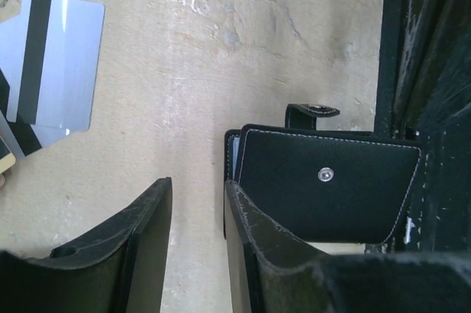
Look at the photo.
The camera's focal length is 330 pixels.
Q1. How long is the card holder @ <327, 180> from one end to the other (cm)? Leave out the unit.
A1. 11.0

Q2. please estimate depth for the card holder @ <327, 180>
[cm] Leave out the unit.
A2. 18.9

